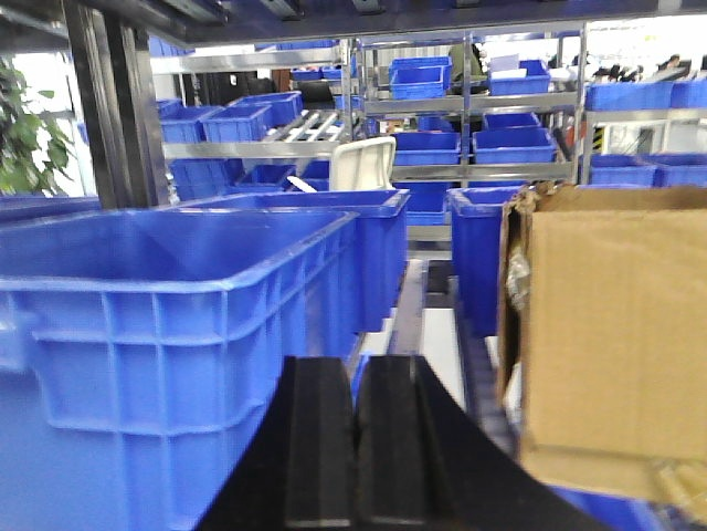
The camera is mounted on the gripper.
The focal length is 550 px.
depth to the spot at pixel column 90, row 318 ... 28.1 centimeters
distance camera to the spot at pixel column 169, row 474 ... 29.6 centimeters
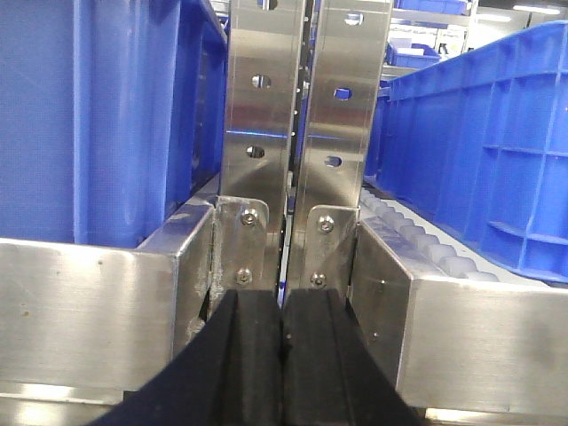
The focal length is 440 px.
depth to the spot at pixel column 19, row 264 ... 21.0 centimeters
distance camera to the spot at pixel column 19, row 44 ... 21.1 centimeters
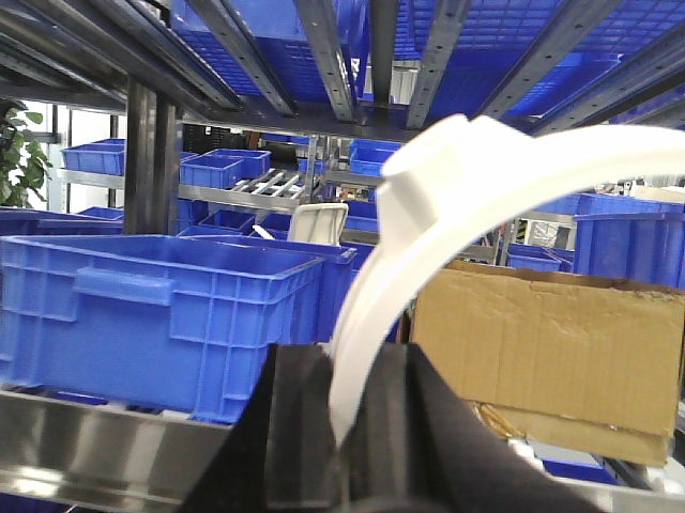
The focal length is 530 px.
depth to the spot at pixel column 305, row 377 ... 10.1 centimeters
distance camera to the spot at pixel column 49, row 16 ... 73.7 centimeters
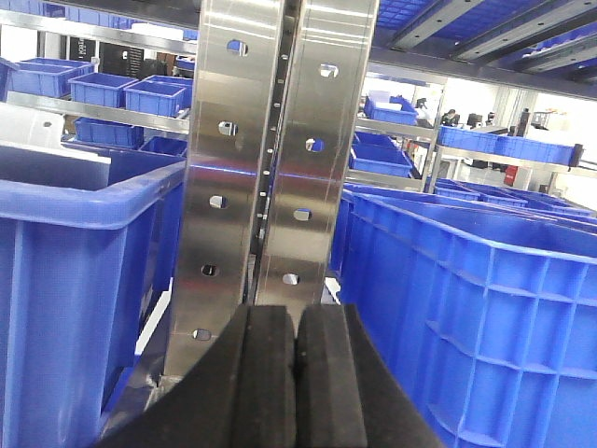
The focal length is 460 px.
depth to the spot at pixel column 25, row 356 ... 24.0 centimeters
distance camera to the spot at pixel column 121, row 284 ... 30.3 centimeters
